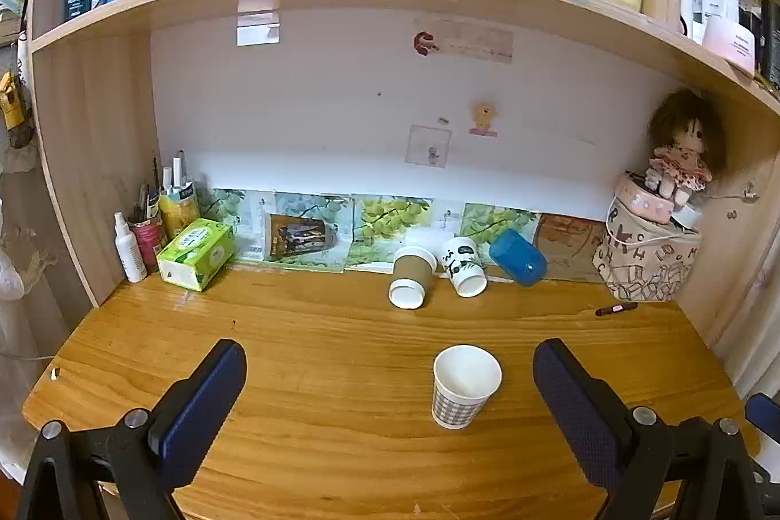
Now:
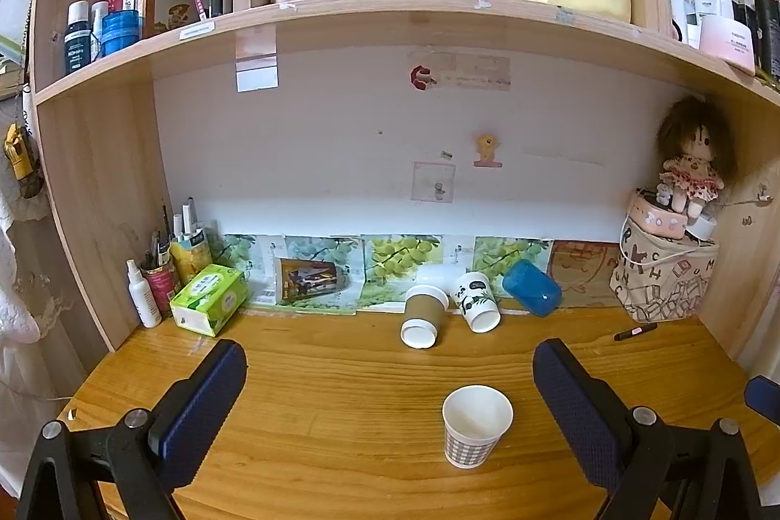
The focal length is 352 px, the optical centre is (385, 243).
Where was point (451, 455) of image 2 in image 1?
[439, 415]
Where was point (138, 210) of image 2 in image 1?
[129, 162]
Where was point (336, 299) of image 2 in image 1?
[324, 256]
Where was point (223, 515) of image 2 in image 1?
[211, 474]
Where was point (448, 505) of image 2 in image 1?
[436, 464]
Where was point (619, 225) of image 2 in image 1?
[606, 204]
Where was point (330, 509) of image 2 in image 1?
[320, 466]
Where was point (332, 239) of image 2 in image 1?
[322, 197]
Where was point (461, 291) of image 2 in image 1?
[449, 255]
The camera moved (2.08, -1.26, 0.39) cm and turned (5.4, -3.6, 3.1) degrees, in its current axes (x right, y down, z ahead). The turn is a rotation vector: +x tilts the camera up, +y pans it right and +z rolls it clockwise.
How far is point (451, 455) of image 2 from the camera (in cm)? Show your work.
In image 1: (439, 415)
Lens distortion: too large to triangulate
Estimated depth ~ 32.9 cm
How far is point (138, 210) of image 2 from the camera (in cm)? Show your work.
In image 1: (129, 162)
Lens distortion: too large to triangulate
Estimated depth ~ 54.6 cm
